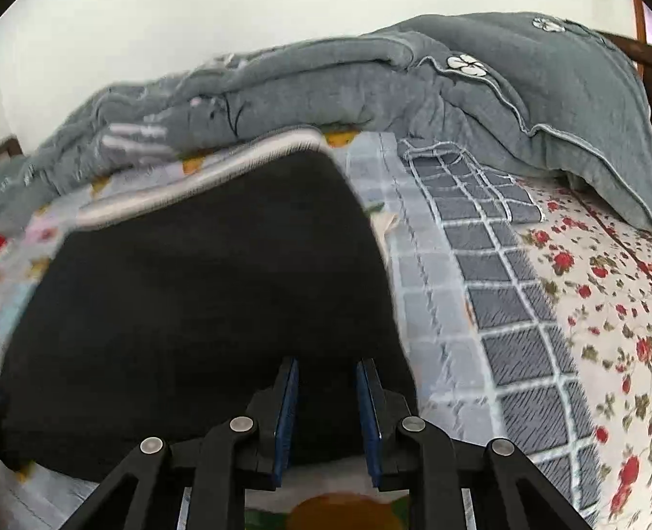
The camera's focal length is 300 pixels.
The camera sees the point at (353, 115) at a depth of 39 cm.
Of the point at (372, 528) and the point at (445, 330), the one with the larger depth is the point at (445, 330).
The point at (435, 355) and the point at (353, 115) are 36 cm apart.
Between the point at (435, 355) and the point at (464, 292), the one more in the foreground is the point at (435, 355).
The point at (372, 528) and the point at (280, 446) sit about 6 cm from each other.
